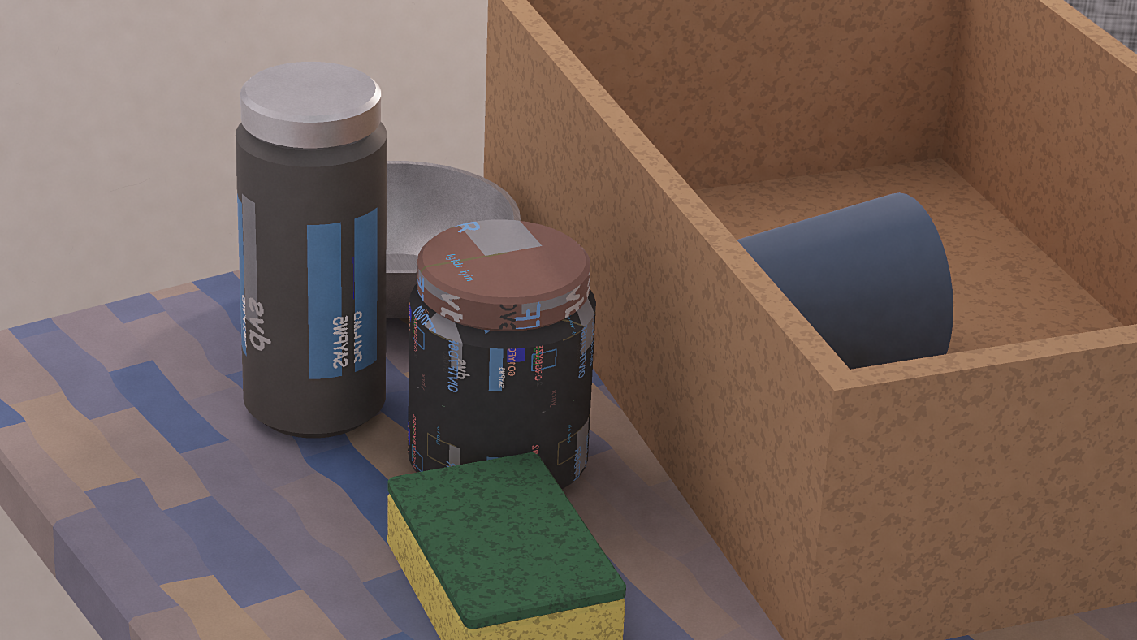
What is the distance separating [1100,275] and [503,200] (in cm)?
28.2

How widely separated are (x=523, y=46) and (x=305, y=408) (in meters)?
0.21

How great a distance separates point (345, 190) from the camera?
3.155ft

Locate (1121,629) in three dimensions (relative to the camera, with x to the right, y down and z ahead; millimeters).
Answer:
(210, 118, 928)

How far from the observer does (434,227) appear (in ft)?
3.80

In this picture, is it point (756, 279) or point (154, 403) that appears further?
point (154, 403)

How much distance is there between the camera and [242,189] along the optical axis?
0.97 meters

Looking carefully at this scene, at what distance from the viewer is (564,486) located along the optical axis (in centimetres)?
98.6

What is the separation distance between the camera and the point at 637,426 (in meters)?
1.04

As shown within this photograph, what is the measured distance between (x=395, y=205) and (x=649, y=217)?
209mm

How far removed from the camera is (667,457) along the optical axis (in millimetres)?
1006

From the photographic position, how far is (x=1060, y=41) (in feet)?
3.76

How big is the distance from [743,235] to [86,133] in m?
0.48

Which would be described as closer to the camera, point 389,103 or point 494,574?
point 494,574

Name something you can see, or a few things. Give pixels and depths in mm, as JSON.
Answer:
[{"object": "sponge", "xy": [502, 554], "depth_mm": 900}]

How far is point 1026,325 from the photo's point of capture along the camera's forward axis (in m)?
1.12

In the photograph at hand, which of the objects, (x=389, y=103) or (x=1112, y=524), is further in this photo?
(x=389, y=103)

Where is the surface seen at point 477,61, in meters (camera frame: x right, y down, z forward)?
(-0.060, -0.172, 1.624)
